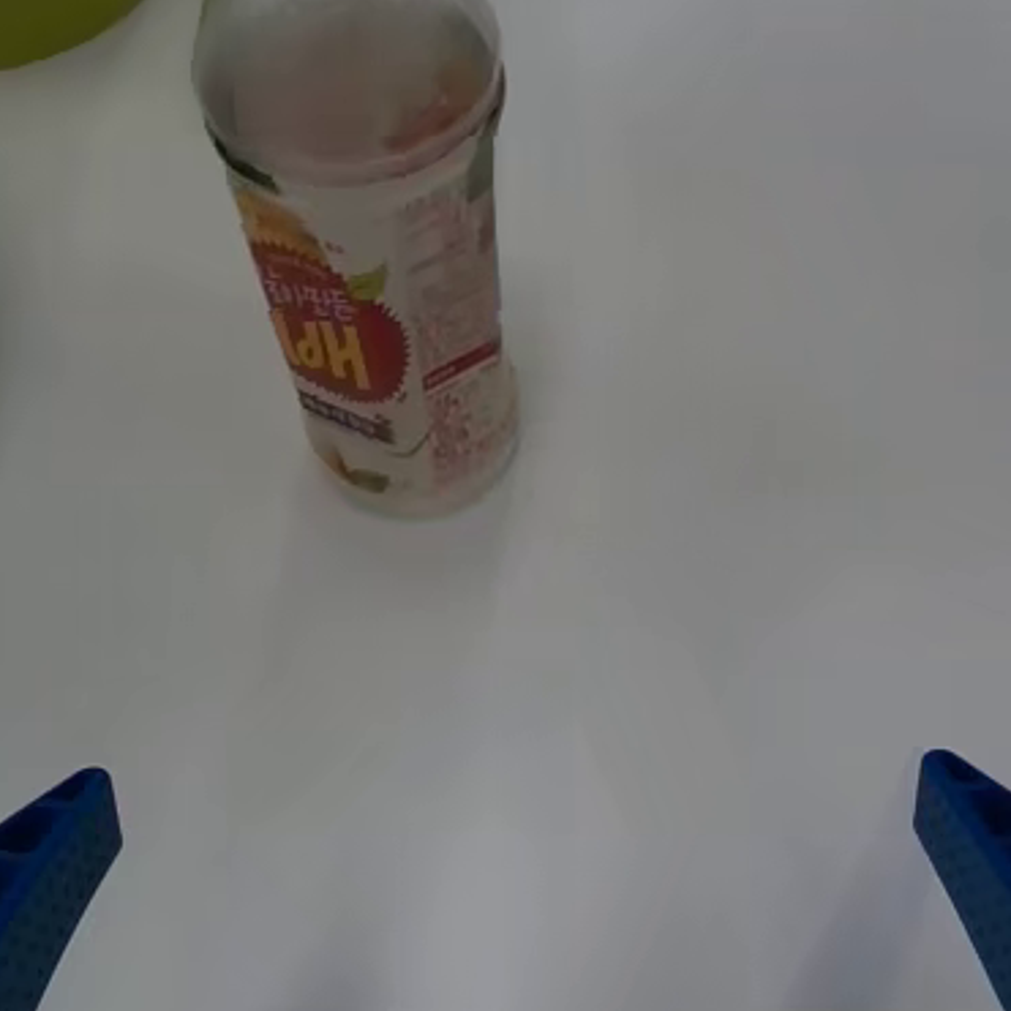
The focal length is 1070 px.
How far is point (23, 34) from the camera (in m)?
0.448
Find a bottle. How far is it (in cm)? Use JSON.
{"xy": [361, 173], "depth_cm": 22.2}
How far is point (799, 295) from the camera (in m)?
0.390
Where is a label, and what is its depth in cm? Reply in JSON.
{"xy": [371, 341], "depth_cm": 26.5}
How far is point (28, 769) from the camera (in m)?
0.304
